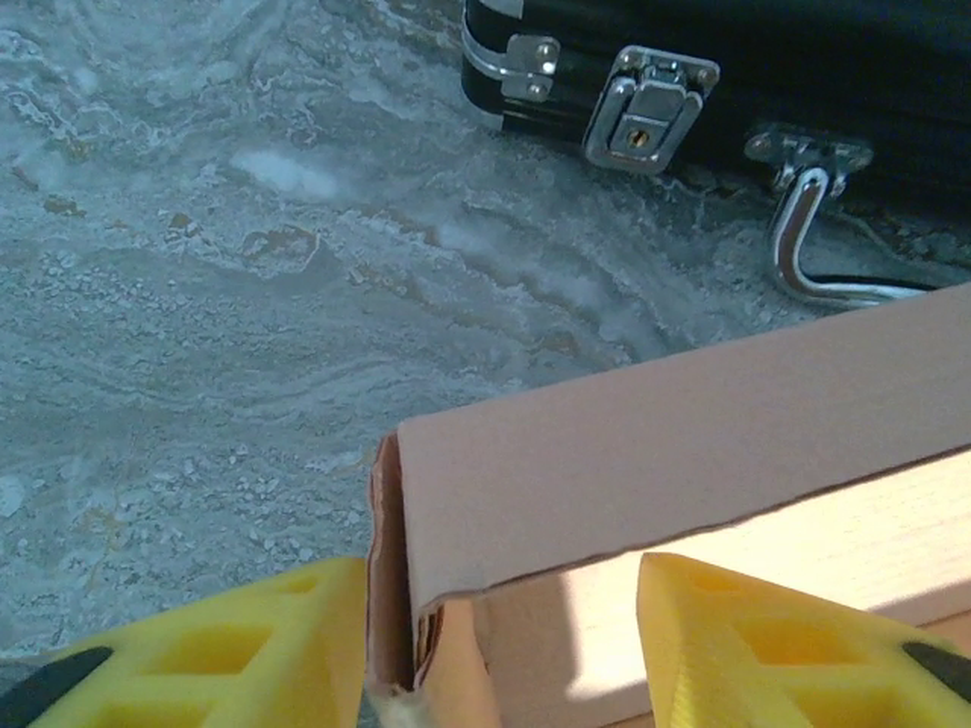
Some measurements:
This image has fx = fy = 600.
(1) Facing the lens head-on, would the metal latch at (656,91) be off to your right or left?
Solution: left
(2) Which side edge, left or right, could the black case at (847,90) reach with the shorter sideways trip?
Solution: right
